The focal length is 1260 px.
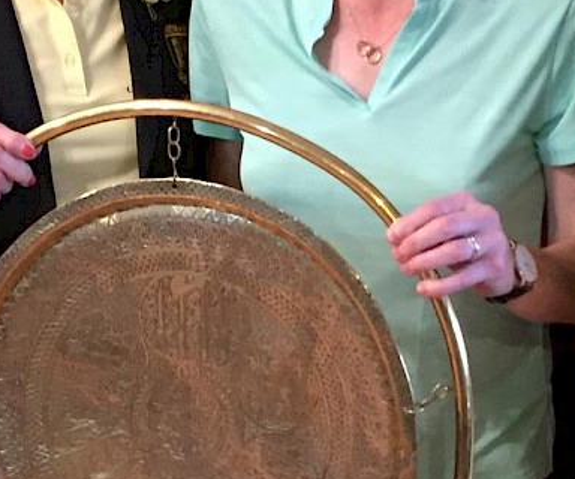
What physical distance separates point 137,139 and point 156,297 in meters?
0.25

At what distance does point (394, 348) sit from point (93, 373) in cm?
30

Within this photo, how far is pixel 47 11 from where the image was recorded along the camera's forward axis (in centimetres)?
136

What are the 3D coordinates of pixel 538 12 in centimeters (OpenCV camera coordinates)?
(25, -23, 124)

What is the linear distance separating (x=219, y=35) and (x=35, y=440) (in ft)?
1.47

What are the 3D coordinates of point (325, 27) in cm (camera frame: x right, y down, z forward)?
(4, -22, 129)

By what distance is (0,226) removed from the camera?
4.42ft

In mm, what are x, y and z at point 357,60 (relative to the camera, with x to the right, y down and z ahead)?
(71, -183, 1279)

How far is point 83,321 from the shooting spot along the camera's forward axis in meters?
1.21

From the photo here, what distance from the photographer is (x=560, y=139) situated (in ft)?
4.13

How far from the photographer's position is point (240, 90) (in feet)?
4.35

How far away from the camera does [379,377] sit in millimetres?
1124

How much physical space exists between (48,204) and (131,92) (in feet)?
0.49

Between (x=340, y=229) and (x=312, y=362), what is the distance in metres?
0.17

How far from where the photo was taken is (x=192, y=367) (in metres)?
1.20

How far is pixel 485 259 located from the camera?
1.08 m

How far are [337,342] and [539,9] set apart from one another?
40 cm

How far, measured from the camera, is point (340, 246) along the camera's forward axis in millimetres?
1275
